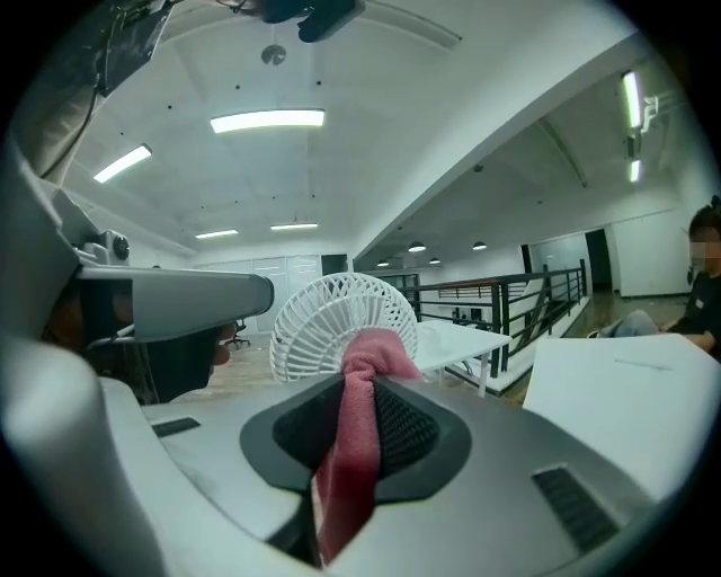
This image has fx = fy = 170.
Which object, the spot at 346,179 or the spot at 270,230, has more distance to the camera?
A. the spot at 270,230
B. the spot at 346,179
A

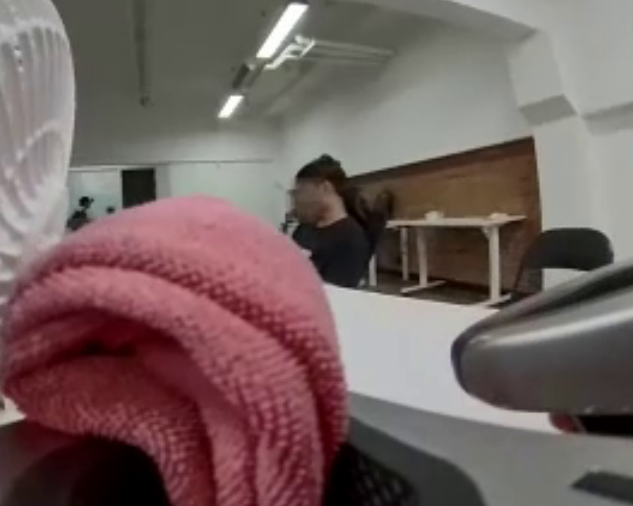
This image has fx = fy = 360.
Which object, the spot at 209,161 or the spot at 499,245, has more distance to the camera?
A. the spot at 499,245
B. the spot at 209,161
B

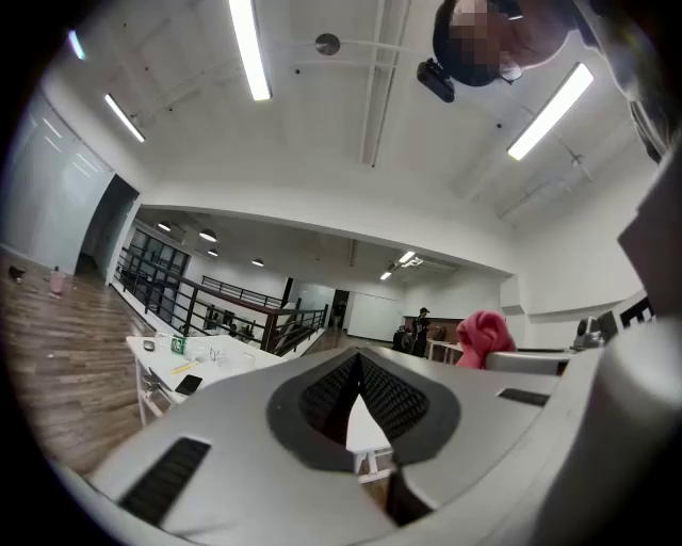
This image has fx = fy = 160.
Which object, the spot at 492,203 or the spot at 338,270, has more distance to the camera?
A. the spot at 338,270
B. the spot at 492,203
A

